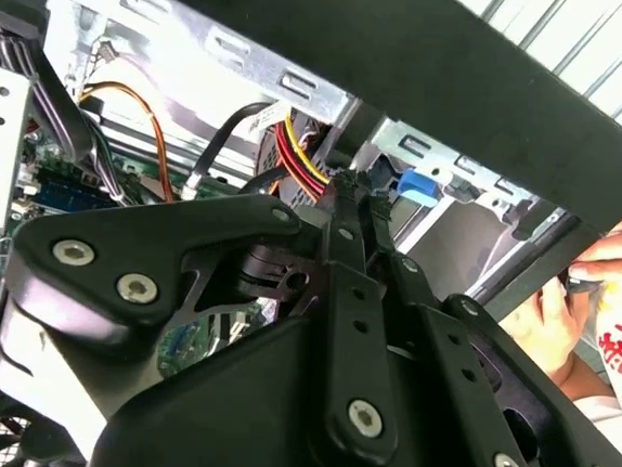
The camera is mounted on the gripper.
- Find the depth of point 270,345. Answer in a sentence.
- From the look of it, point 270,345 is 7.8 centimeters from the camera.
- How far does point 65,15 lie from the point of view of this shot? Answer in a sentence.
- The distance from the camera to point 65,15 is 20.3 centimeters.
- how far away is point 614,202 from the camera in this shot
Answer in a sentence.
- From the viewpoint of this photo, point 614,202 is 17.3 centimeters away.
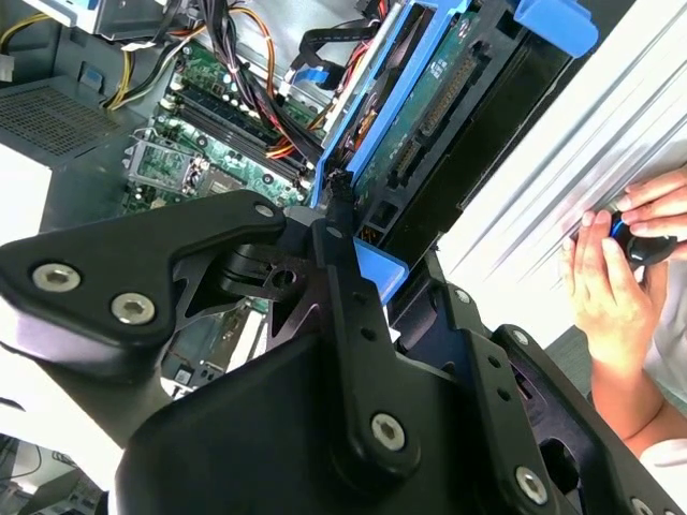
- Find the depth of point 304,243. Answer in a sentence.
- From the look of it, point 304,243 is 11.5 centimeters from the camera.
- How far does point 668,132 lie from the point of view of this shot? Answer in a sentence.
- The distance from the camera to point 668,132 is 40.9 centimeters.
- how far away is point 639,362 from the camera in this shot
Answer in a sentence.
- From the viewpoint of this photo, point 639,362 is 49.2 centimeters away.
